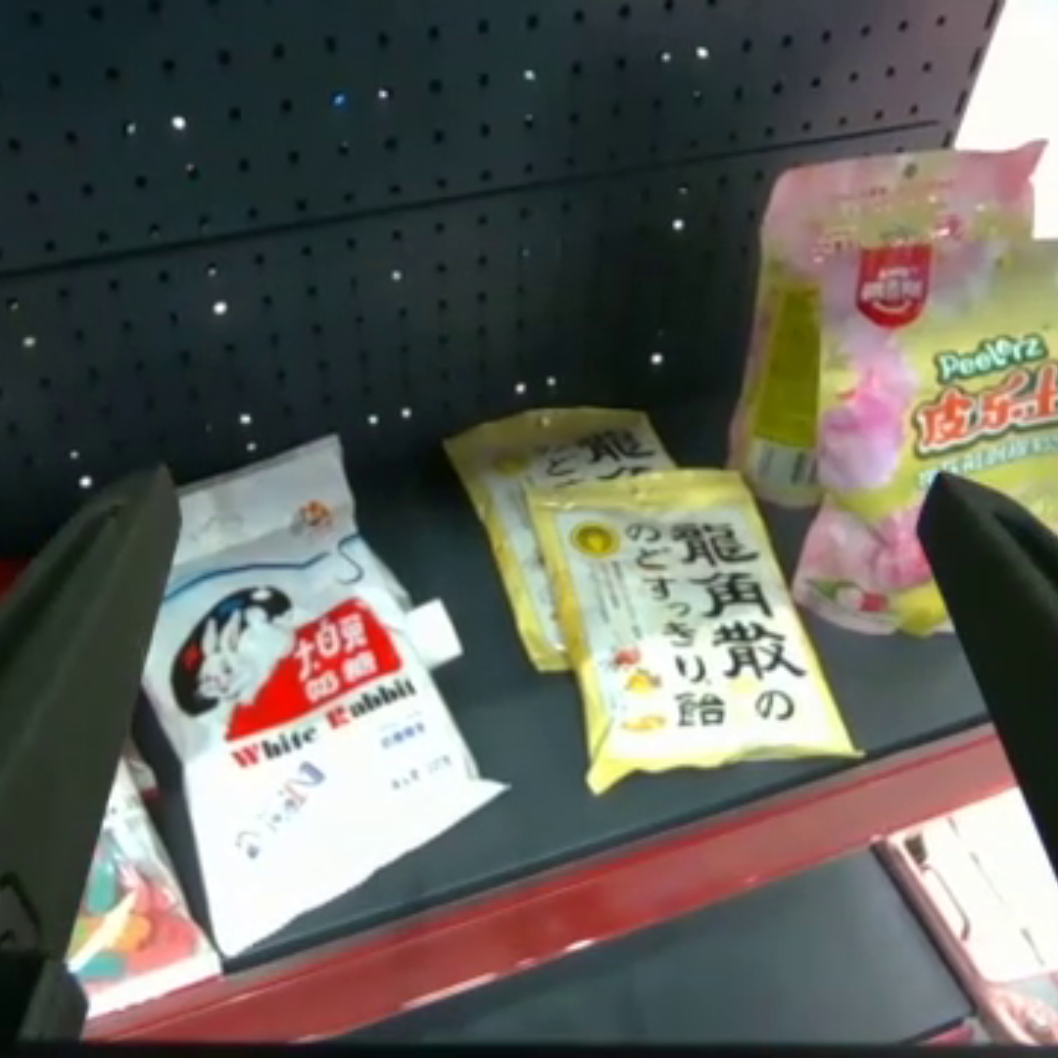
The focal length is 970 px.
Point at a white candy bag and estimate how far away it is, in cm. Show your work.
Pixel: (330, 777)
Edges: (172, 740), (408, 628)
Size in the image = sqrt((408 - 172)**2 + (740 - 628)**2) = 261 px
Physical size ~ 12.1 cm
Distance from the camera = focal length * physical size / size in the image = 970 * 12.1 / 261 = 45.0 cm
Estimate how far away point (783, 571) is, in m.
0.548
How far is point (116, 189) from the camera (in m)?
0.466
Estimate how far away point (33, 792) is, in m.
0.086
